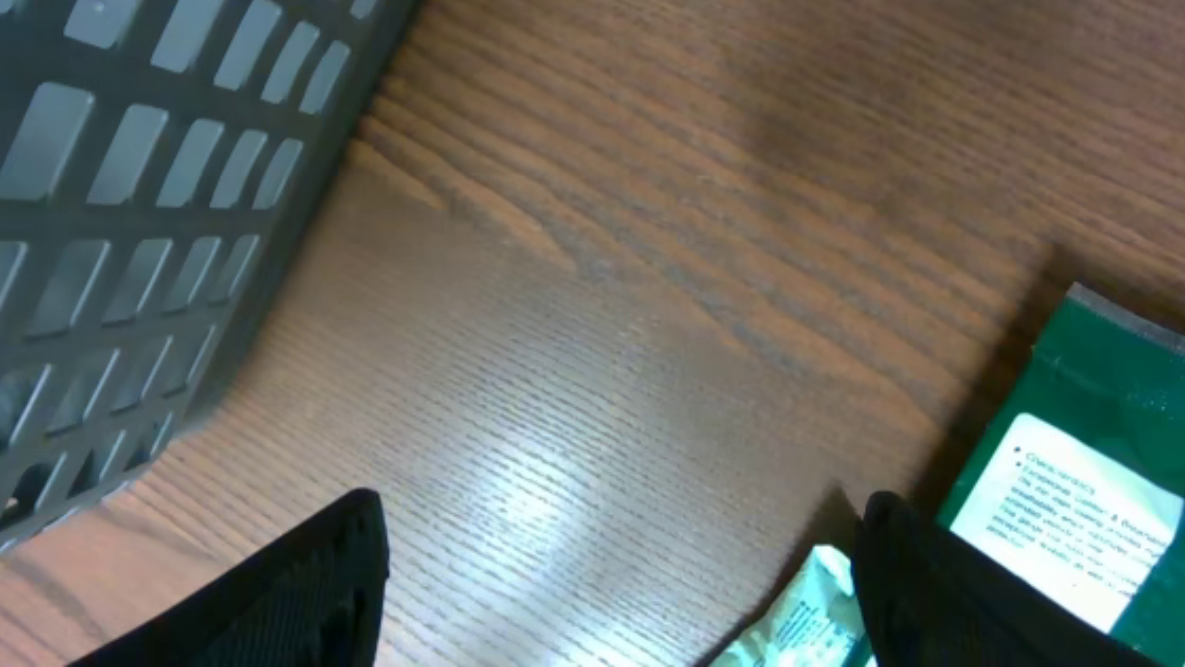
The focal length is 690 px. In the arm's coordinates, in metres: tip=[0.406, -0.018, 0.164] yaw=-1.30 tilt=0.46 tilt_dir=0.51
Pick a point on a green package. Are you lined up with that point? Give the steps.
Green package: pixel (1120, 494)
Spot straight below the gripper: (664, 369)
Gap right in the image ≈ 0.141 m
Gap up in the image ≈ -0.029 m
Image right, in the arm's axes = (cos(yaw), sin(yaw)) = (cos(-1.30), sin(-1.30)) = (0.267, -0.964)
Image up, in the arm's axes = (-sin(yaw), cos(yaw)) = (0.964, 0.267)
Move = gap right × image right + gap up × image up = 0.141 × (0.267, -0.964) + (-0.029) × (0.964, 0.267) = (0.010, -0.144) m
Goal = tip + move = (0.406, -0.018) + (0.010, -0.144) = (0.416, -0.162) m
Distance to move = √(0.010² + (-0.144)²) = 0.144 m
Lined up (within 0.02 m)? 0.144 ≥ 0.02, so no
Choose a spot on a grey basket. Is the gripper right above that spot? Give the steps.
Grey basket: pixel (166, 34)
Spot straight below the gripper: (664, 369)
Gap right in the image ≈ -0.108 m
Gap up in the image ≈ 0.089 m
Image right, in the arm's axes = (cos(yaw), sin(yaw)) = (cos(-1.30), sin(-1.30)) = (0.267, -0.964)
Image up, in the arm's axes = (-sin(yaw), cos(yaw)) = (0.964, 0.267)
Move = gap right × image right + gap up × image up = -0.108 × (0.267, -0.964) + 0.089 × (0.964, 0.267) = (0.057, 0.128) m
Goal = tip + move = (0.406, -0.018) + (0.057, 0.128) = (0.463, 0.110) m
Distance to move = √(0.057² + 0.128²) = 0.140 m
Lined up (within 0.02 m)? 0.140 ≥ 0.02, so no
